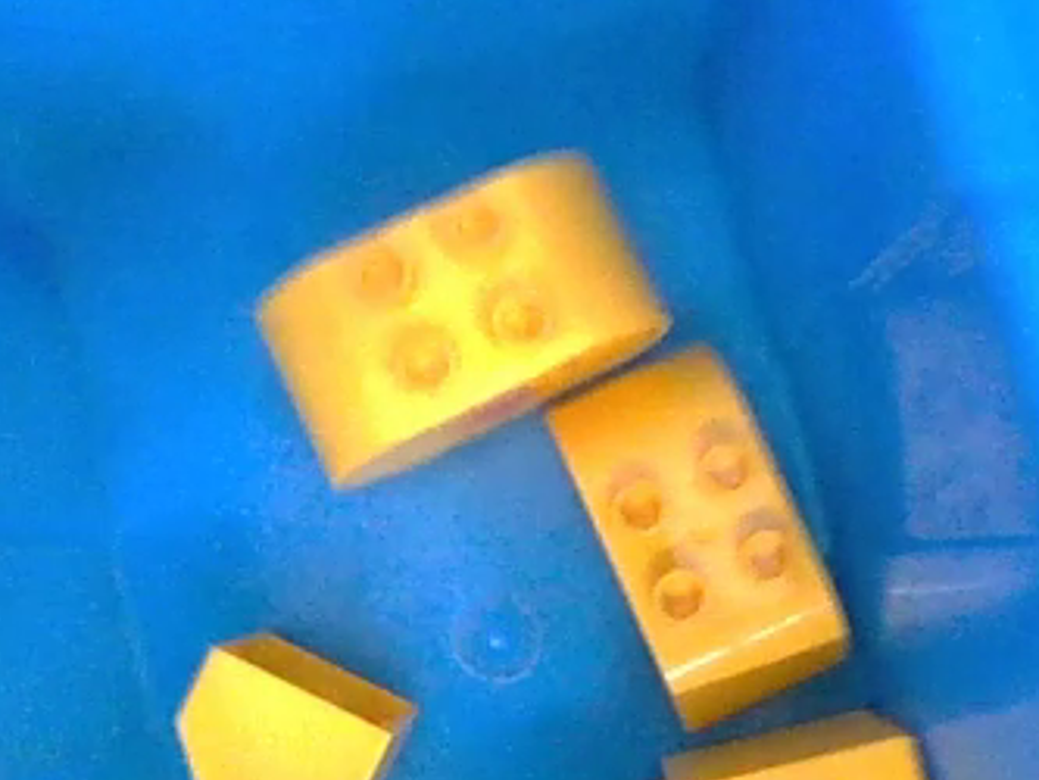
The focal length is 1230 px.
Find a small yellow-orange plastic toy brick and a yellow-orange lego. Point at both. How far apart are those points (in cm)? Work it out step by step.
Small yellow-orange plastic toy brick: pixel (507, 291), depth ≈ 19.4 cm
Yellow-orange lego: pixel (291, 741), depth ≈ 19.1 cm
Offset in the image plane ≈ 7.8 cm
Depth offset = 19.4 - 19.1 = 0.3 cm
Straight-line distance = √(offset in the image plane² + depth offset²) = √(7.8² + 0.3²) = 7.8 cm
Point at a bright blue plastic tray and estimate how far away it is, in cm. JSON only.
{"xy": [35, 1], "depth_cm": 17.9}
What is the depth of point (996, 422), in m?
0.134
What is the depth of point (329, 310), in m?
0.196
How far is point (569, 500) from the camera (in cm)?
22.8
